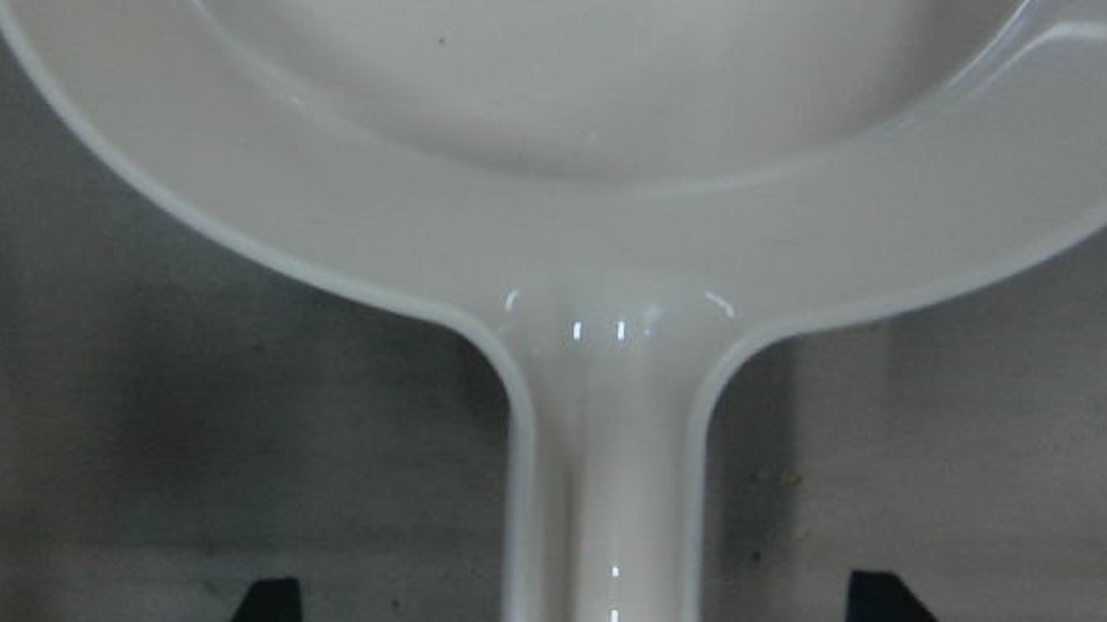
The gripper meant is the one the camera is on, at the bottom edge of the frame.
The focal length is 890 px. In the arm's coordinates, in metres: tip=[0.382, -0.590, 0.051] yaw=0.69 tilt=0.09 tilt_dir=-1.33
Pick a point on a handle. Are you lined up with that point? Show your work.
Handle: pixel (624, 368)
Going straight down, the gripper lands at: (569, 602)
Error right in the image ≈ 0.009 m
Error up in the image ≈ 0.046 m
Image right, in the arm's axes = (cos(yaw), sin(yaw)) = (cos(0.69), sin(0.69)) = (0.771, 0.637)
Image up, in the arm's axes = (-sin(yaw), cos(yaw)) = (-0.637, 0.771)
Move = error right × image right + error up × image up = 0.009 × (0.771, 0.637) + 0.046 × (-0.637, 0.771) = (-0.022, 0.041) m
Target = tip + move = (0.382, -0.590) + (-0.022, 0.041) = (0.360, -0.549) m
Distance to move = √((-0.022)² + 0.041²) = 0.047 m
Lined up (within 0.02 m)? 0.047 ≥ 0.02, so no
